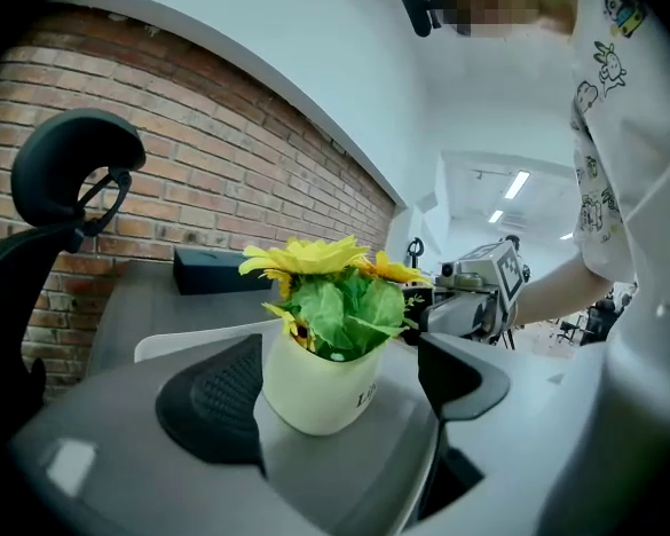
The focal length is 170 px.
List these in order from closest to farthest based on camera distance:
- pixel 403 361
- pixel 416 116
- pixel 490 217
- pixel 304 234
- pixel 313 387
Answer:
1. pixel 313 387
2. pixel 403 361
3. pixel 304 234
4. pixel 416 116
5. pixel 490 217

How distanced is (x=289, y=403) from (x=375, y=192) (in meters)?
1.312

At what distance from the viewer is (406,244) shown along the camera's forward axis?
1.502 metres

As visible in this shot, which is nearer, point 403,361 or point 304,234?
point 403,361

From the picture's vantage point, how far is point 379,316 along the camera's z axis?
0.461ft

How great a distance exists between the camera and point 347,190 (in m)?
0.957

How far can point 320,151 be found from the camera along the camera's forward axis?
71.8cm

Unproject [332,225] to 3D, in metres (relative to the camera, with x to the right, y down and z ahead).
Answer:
(-0.013, -0.240, 0.943)

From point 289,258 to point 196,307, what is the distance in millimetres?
287

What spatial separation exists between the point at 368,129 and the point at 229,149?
26.90 inches

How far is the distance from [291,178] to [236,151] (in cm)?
24.6

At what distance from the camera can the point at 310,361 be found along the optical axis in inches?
4.70

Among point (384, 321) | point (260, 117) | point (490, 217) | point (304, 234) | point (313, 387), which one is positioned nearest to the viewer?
point (313, 387)

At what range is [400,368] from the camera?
0.244m

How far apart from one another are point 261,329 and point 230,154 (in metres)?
0.557

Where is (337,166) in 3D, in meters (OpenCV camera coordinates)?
(0.010, -0.541, 0.833)

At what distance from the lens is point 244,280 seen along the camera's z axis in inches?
15.99

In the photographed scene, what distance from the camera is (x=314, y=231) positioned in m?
0.853

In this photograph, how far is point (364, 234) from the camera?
1239 mm

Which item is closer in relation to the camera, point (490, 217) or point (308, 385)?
point (308, 385)

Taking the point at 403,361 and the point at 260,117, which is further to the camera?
the point at 260,117

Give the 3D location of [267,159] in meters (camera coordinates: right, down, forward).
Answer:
(-0.256, -0.400, 0.553)

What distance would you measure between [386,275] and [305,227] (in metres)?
0.698
